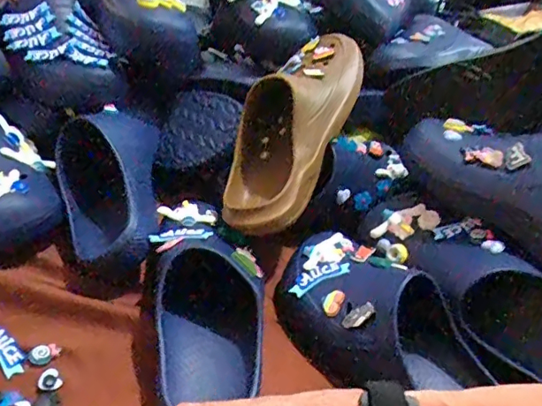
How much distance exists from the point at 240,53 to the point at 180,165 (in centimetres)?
20.3

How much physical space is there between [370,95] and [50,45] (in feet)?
1.354

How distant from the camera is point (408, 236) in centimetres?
54.8

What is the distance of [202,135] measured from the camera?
64.5cm

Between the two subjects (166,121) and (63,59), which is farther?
(166,121)

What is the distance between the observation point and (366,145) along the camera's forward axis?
0.651m

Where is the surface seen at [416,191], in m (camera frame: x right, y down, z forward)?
(0.175, -0.014, 0.612)

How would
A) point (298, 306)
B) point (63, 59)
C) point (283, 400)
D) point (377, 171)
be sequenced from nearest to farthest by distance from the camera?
point (283, 400)
point (298, 306)
point (63, 59)
point (377, 171)

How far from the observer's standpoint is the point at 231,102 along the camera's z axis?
65.0 centimetres

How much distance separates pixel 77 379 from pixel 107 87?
329 millimetres

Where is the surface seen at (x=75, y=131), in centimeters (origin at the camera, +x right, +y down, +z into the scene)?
(-21.9, -8.0, 57.2)

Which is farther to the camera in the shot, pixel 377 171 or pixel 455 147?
pixel 377 171

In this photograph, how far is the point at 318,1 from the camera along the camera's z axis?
2.543ft

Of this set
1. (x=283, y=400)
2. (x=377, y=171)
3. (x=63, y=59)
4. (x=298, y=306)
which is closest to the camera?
(x=283, y=400)

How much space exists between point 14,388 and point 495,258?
44.1 cm

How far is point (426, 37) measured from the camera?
784 mm

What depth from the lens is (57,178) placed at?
575 millimetres

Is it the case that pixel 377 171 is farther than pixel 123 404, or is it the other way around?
pixel 377 171

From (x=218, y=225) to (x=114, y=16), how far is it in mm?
290

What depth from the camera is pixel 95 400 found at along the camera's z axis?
1.417 ft

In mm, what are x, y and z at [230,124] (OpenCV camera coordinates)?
(-51, -99, 637)

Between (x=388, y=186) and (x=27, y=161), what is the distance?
0.434 metres

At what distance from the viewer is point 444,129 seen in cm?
56.7
